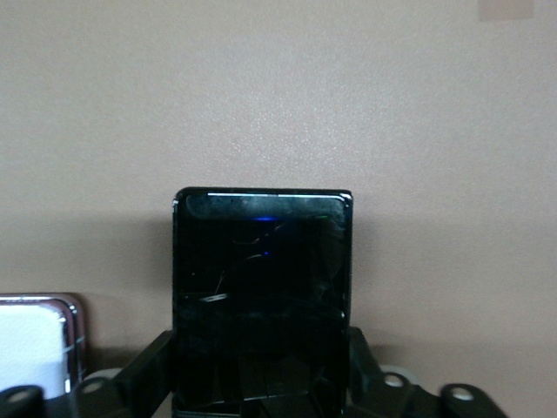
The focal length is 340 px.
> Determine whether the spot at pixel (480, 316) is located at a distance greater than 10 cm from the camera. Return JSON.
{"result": true}
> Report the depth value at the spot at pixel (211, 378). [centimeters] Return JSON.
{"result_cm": 12.9}
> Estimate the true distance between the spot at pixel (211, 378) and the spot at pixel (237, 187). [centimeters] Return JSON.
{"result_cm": 7.4}
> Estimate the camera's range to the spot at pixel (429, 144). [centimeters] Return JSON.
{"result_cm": 14.1}
